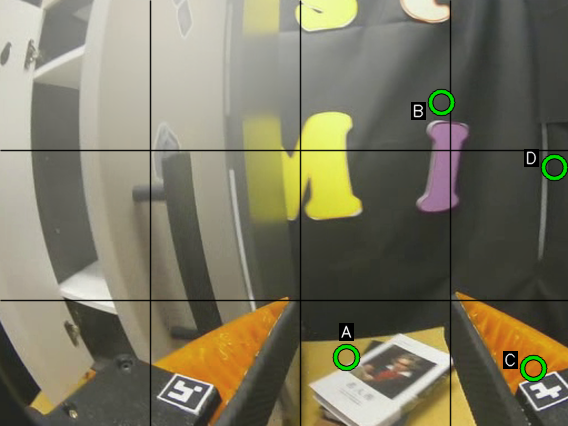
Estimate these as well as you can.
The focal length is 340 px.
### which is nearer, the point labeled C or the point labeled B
The point labeled C

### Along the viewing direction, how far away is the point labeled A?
73.1 centimetres

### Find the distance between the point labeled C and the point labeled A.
74.4 centimetres

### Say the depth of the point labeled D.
69.1 centimetres

